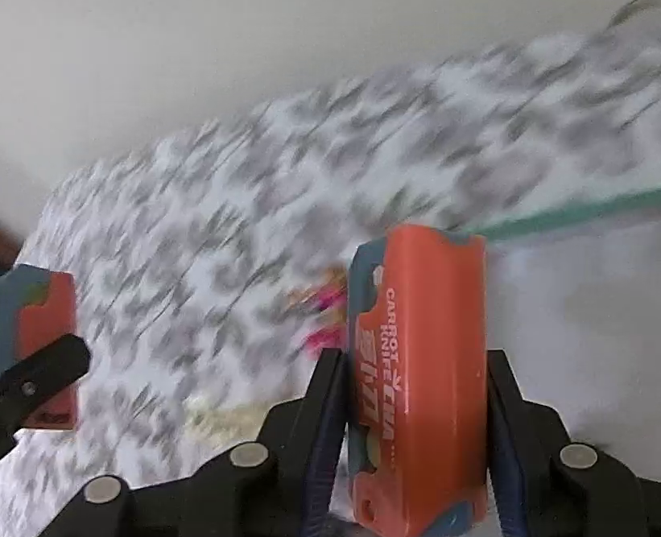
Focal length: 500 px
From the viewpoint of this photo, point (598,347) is 246 mm away.
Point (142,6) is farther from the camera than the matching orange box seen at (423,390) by 424 mm.
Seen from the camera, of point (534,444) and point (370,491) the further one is point (370,491).
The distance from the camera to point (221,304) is 434 mm.
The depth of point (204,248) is 488 mm.
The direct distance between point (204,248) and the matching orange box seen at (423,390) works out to 426 mm.
